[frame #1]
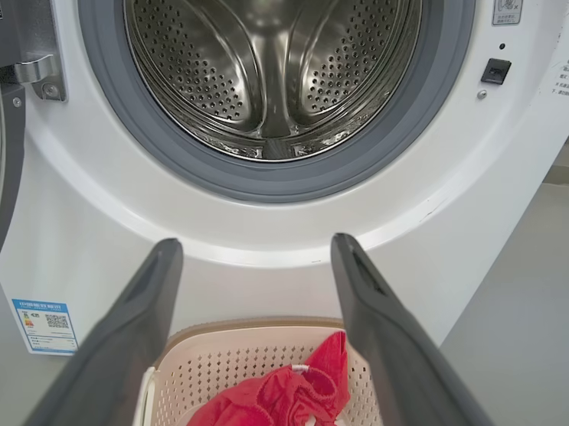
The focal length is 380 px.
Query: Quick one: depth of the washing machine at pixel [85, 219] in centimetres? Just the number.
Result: 35.3
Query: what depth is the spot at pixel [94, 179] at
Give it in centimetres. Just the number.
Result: 34.2
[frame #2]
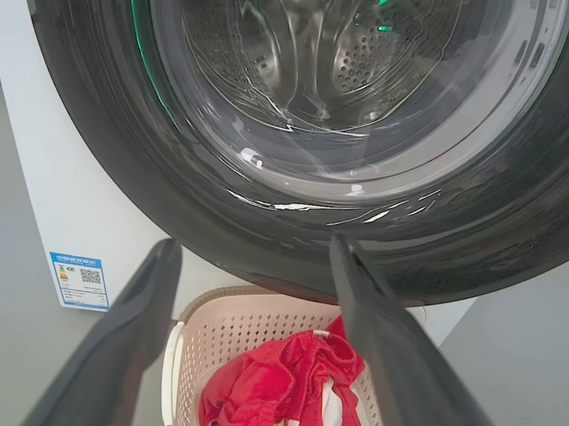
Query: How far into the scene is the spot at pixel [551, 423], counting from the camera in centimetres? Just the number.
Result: 52.9
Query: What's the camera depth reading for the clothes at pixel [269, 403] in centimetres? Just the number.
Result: 38.0
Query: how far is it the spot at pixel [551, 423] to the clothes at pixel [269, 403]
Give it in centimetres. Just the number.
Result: 41.8
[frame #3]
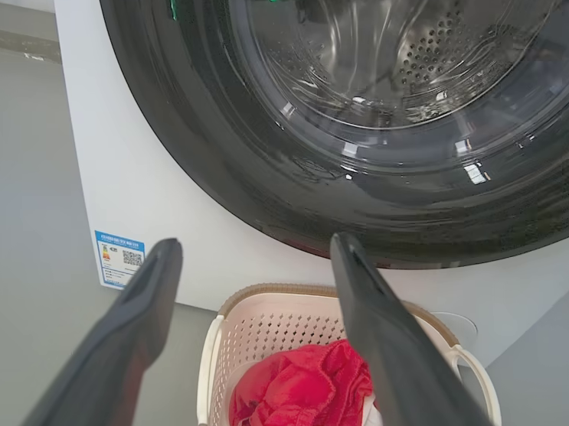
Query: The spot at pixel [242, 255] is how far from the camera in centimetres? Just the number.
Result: 44.3
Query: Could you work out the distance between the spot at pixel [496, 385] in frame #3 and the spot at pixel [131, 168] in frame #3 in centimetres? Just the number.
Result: 55.8
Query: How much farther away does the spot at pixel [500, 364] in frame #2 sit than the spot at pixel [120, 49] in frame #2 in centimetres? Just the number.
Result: 31.0
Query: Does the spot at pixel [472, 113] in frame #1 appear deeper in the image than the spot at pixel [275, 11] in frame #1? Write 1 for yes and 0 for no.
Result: 0
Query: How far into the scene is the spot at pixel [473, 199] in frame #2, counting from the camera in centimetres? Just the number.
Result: 35.1
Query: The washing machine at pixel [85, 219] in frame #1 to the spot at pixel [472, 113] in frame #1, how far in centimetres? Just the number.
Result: 37.9
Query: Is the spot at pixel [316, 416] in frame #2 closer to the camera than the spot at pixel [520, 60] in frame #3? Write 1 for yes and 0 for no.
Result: 0
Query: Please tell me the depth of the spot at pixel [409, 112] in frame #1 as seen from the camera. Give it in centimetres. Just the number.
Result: 33.7
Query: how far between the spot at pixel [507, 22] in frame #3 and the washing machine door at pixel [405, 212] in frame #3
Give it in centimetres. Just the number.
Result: 17.3
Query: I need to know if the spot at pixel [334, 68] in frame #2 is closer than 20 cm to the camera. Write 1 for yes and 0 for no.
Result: 0
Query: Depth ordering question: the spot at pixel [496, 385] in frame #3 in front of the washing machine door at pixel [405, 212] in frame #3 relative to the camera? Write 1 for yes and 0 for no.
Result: 0
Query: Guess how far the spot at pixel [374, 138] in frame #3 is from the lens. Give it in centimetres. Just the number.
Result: 34.6
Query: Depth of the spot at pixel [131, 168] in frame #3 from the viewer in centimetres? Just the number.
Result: 37.2
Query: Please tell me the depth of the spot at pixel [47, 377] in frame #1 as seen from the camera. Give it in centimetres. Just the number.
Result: 48.9
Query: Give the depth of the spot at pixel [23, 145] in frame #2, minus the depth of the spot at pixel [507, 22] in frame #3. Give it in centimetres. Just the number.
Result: 7.1
